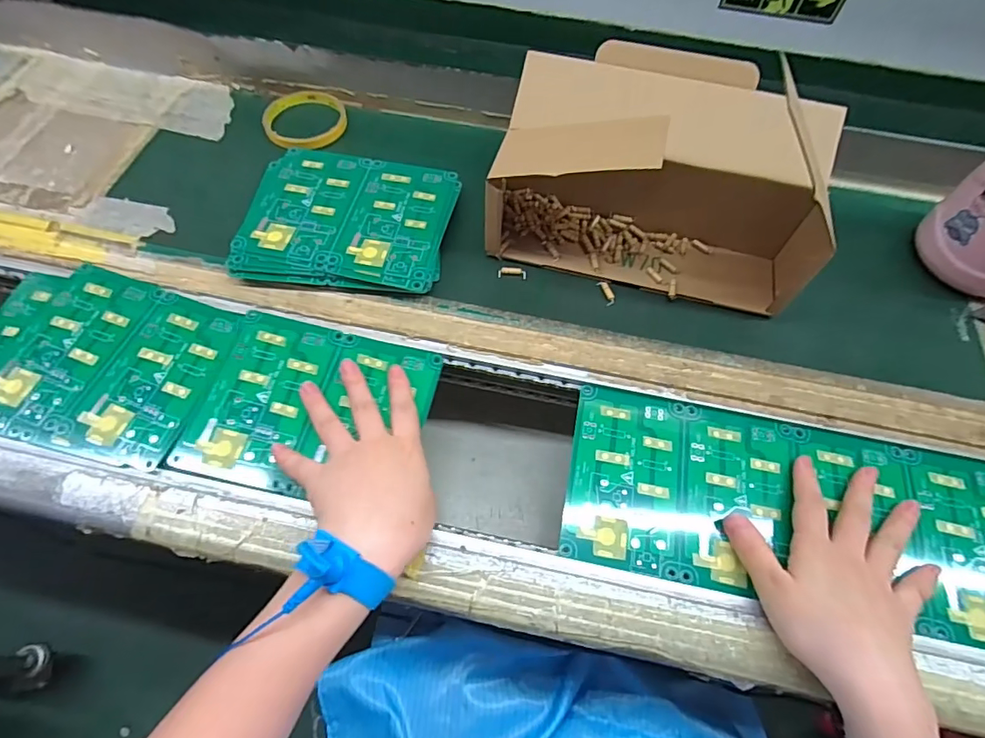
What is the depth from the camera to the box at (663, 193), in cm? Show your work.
Opposite edges: (485, 182), (830, 182)
Actual size across the line of sight ~ 29.1 cm
Apparent size = 830 - 485 = 345 px
Focal length ~ 510 px
Depth = focal length * actual size / apparent size = 510 * 29.1 / 345 = 43.0 cm
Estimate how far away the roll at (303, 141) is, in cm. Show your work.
Opposite edges: (261, 119), (347, 119)
Actual size across the line of sight ~ 9.2 cm
Apparent size = 347 - 261 = 86 px
Depth = focal length * actual size / apparent size = 510 * 9.2 / 86 = 54.6 cm
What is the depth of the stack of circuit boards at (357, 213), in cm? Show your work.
Opposite edges: (236, 232), (440, 263)
Actual size across the line of sight ~ 18.8 cm
Apparent size = sqrt((440 - 236)**2 + (263 - 232)**2) = 206 px
Depth = focal length * actual size / apparent size = 510 * 18.8 / 206 = 46.5 cm
